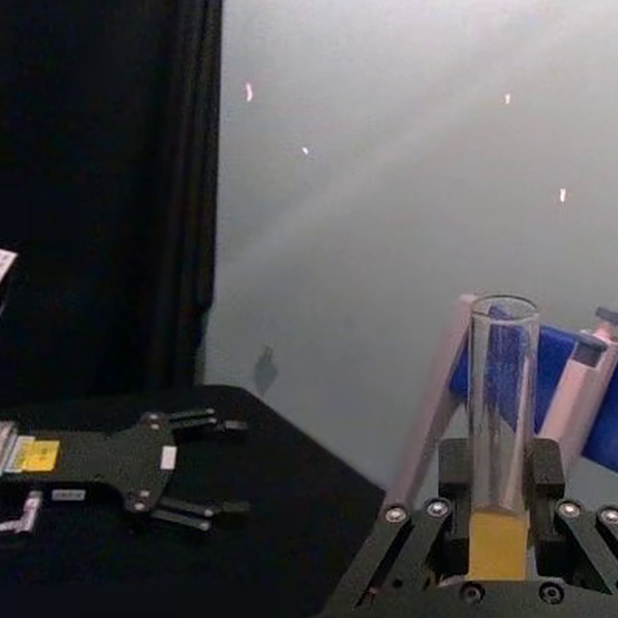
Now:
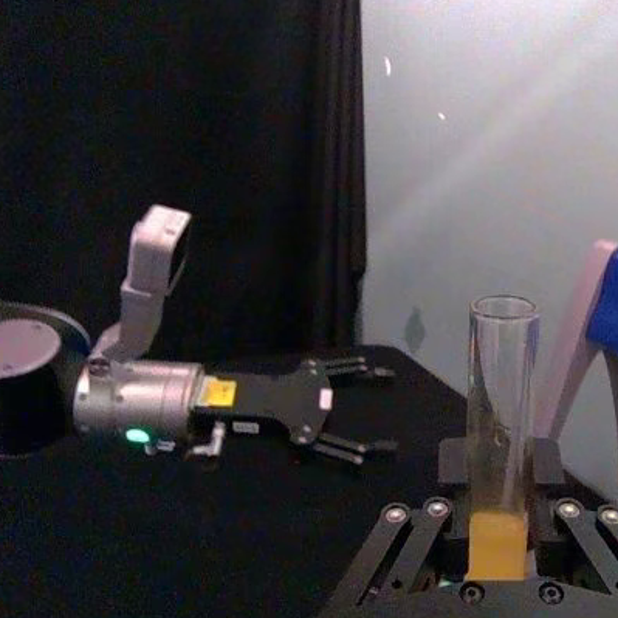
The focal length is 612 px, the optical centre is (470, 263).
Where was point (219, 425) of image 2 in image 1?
[34, 494]
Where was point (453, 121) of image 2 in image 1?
[317, 157]
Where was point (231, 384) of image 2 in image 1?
[53, 445]
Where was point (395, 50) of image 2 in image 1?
[259, 74]
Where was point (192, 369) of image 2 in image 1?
[4, 428]
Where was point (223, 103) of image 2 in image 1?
[54, 113]
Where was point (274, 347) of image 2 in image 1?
[99, 387]
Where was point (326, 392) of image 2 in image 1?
[168, 450]
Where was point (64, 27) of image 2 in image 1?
out of view
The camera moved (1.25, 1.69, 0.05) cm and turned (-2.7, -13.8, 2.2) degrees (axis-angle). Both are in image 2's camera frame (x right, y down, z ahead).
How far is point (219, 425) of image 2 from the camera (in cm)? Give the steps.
In image 1: (34, 494)
Lens distortion: too large to triangulate
Estimated depth ≈ 43.9 cm
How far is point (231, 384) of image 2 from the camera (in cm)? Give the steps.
In image 1: (53, 445)
Lens distortion: too large to triangulate
Estimated depth ≈ 46.1 cm
